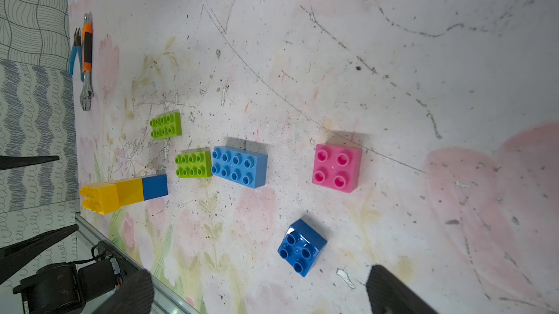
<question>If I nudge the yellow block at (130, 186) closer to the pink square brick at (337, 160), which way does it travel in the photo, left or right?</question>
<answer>right</answer>
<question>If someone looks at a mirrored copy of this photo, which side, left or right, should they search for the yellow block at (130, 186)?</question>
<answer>right</answer>
